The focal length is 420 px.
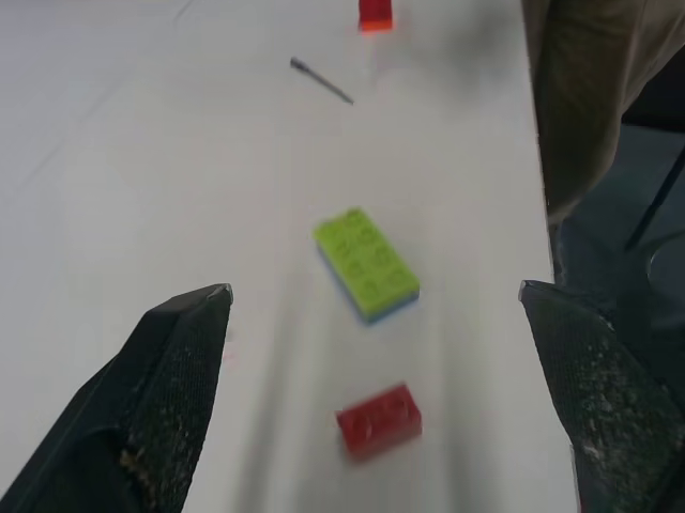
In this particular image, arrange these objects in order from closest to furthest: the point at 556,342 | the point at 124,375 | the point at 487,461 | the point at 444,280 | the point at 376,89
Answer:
the point at 124,375
the point at 556,342
the point at 487,461
the point at 444,280
the point at 376,89

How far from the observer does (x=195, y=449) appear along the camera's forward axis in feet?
0.250

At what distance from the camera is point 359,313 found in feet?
0.753

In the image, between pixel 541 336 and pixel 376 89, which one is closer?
pixel 541 336

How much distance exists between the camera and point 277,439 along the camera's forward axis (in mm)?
192

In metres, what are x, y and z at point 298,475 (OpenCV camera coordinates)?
(-0.019, 0.095, 0.182)

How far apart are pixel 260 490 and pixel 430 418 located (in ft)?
0.261

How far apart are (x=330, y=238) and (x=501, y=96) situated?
0.646ft

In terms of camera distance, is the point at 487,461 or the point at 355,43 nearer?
the point at 487,461

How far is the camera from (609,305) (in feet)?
0.248

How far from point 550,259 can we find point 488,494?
126mm

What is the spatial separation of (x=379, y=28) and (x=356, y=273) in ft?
1.029

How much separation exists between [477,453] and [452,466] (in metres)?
0.012

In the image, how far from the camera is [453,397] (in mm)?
194

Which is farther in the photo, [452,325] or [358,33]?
[358,33]

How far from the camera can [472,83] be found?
0.349m

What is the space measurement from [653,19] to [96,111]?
707 millimetres

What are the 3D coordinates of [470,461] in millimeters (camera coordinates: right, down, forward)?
(54, 86, 176)

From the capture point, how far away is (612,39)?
0.609 m

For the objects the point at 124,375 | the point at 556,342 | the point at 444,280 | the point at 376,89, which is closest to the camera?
the point at 124,375

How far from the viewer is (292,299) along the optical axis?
24.1cm

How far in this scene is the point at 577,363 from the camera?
3.09 inches

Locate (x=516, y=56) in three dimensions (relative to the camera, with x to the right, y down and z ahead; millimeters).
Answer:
(150, -172, 365)
